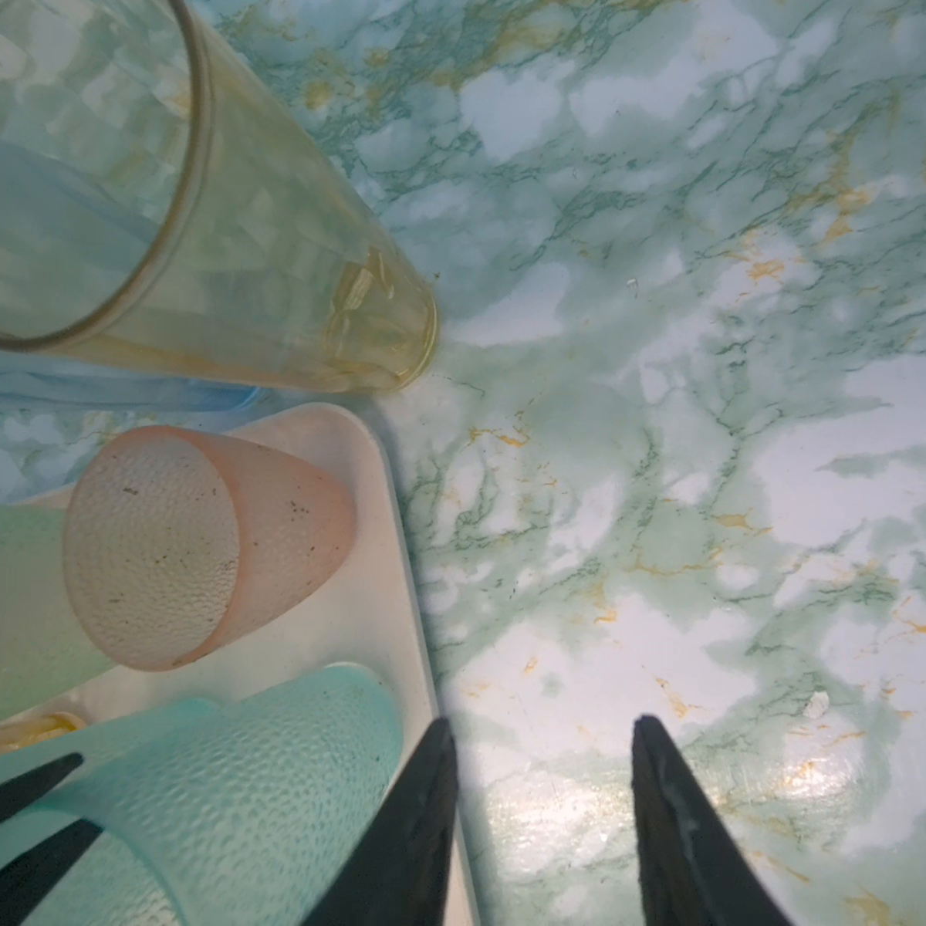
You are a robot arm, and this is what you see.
> Should the jaws be shifted right to match up with the tall yellow-amber tumbler at pixel [45, 210]? Return a boolean.
false
> tcp to the tall yellow-amber tumbler at pixel [45, 210] along the approach axis, how far
[millimetres]
90 mm
> Measure how far the tall yellow-amber tumbler at pixel [45, 210] sits above or below the gripper's centerline in the wrist view. [millimetres]
up 79 mm
